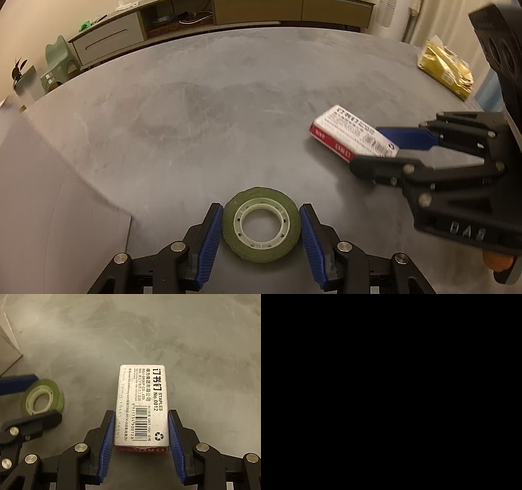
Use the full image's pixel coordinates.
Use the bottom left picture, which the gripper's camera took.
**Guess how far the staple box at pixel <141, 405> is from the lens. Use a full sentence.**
The staple box at pixel <141, 405> is at a depth of 4.7 inches.

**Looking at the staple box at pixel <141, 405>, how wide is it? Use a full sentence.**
For the staple box at pixel <141, 405>, the width is 1.4 inches.

